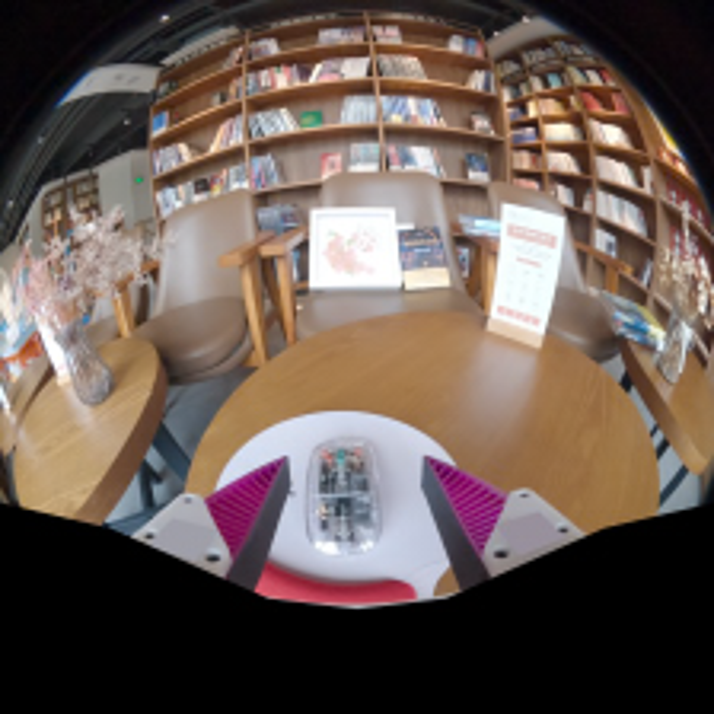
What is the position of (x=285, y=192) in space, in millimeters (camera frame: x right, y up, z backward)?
(-540, 1227, -1796)

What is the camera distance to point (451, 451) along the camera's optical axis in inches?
10.30

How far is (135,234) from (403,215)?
1249 millimetres

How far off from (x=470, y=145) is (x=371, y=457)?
229.5cm

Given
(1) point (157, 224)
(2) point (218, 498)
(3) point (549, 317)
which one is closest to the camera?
(2) point (218, 498)

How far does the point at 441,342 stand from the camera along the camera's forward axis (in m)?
0.428

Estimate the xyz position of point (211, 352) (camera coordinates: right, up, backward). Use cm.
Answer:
(-38.3, 1.0, -66.8)

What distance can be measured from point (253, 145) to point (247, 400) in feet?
6.382

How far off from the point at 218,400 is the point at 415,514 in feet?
3.699

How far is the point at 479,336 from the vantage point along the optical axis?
1.435 feet

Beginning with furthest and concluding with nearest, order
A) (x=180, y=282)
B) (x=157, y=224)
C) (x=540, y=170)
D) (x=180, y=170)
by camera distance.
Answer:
(x=540, y=170) → (x=157, y=224) → (x=180, y=170) → (x=180, y=282)

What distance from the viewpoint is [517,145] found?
2.198m

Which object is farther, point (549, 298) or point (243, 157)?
point (243, 157)

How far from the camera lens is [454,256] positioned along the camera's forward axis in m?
0.902

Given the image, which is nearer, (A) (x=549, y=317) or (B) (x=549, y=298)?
(B) (x=549, y=298)

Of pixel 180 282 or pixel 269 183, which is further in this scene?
pixel 269 183

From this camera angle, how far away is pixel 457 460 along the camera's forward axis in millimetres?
250

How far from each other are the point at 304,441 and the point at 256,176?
75.16 inches

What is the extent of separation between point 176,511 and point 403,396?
0.286 m

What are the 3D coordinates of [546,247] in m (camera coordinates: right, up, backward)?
(0.287, 0.165, -0.325)

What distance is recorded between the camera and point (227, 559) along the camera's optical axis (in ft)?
0.197

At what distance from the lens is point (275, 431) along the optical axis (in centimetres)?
29.0

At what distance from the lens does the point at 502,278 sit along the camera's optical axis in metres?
0.405
